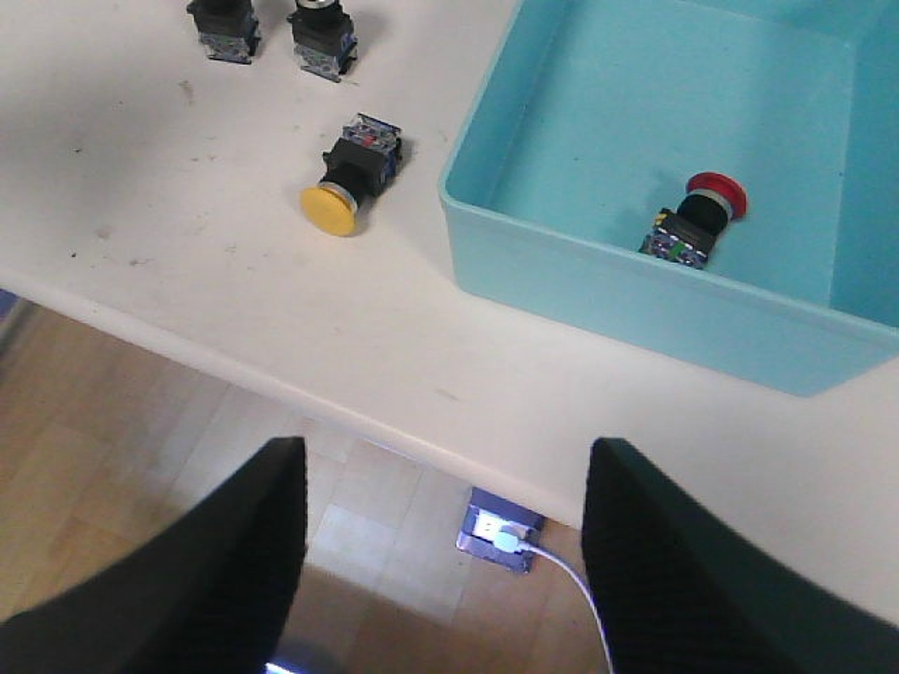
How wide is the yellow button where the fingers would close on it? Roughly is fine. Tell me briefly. 38 millimetres
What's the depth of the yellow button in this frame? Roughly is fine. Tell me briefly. 425 millimetres, roughly.
